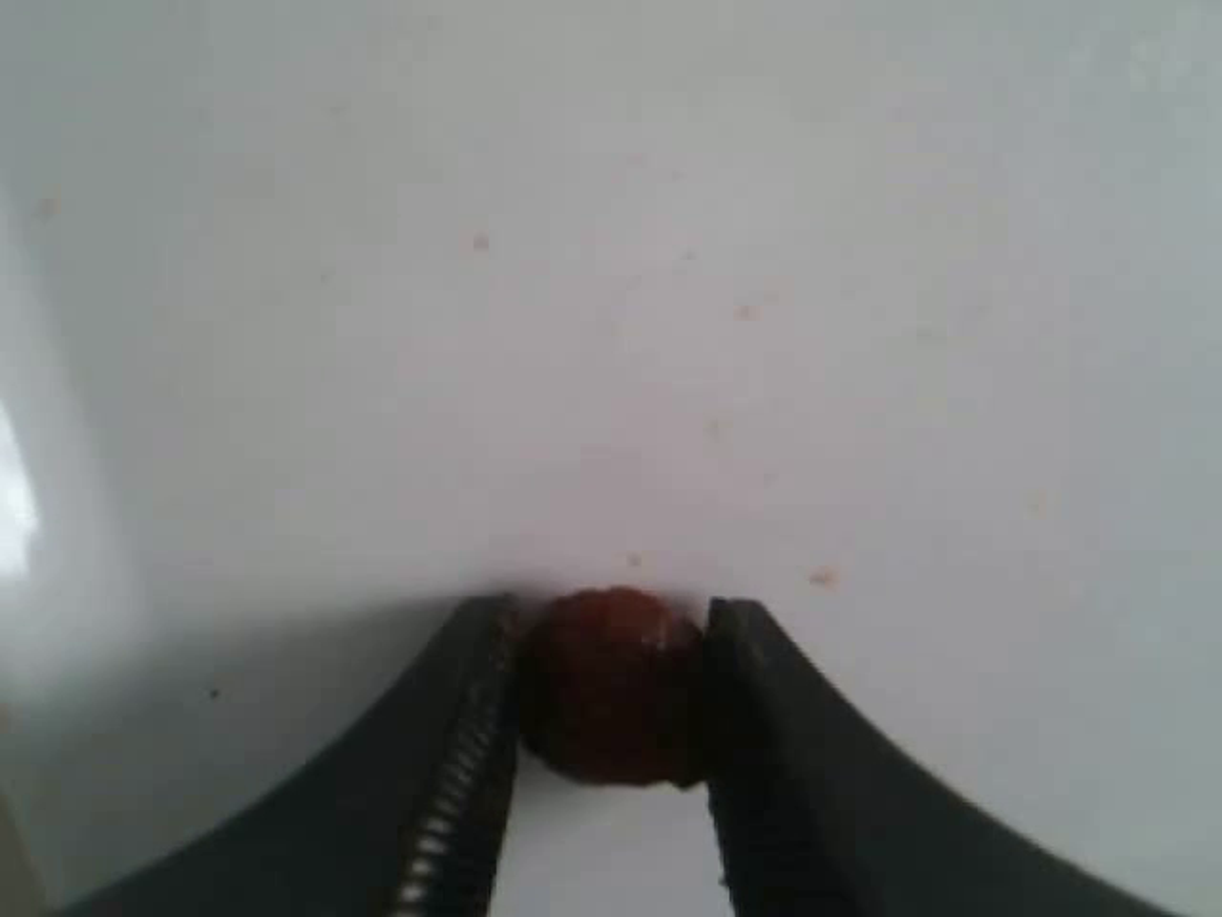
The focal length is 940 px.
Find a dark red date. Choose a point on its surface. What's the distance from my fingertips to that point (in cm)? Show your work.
Where the fingertips would meet: at (620, 666), depth ≈ 12.0 cm
Dark red date: at (606, 682), depth ≈ 10.5 cm
Ahead = object depth - fingertip depth = 10.5 - 12.0 = -1.5 cm
Right of the fingertips ≈ -0.2 cm
Down from the fingertips ≈ -0.2 cm
Total distance = √(ahead² + right² + down²) = √((-1.5)² + (-0.2)² + (-0.2)²) = 1.5 cm
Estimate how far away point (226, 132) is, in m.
0.106
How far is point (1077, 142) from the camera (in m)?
0.115
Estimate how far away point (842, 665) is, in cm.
12.8
